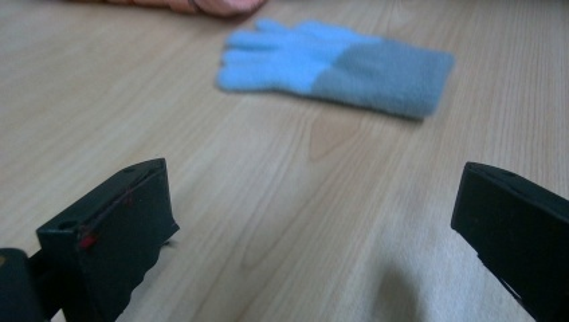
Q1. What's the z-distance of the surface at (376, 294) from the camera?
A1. The camera is separated from the surface at (376, 294) by 10.4 centimetres.

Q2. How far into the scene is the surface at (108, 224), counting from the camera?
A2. The estimated depth of the surface at (108, 224) from the camera is 6.4 centimetres.

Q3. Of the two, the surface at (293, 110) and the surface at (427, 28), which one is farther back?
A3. Measured from the camera, the farther of the surface at (293, 110) and the surface at (427, 28) is the surface at (427, 28).

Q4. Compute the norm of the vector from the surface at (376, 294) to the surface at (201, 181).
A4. The surface at (376, 294) and the surface at (201, 181) are 8.6 centimetres apart.

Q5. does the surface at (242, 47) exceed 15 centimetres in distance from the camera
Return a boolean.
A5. True

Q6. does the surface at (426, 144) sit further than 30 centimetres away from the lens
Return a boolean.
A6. False

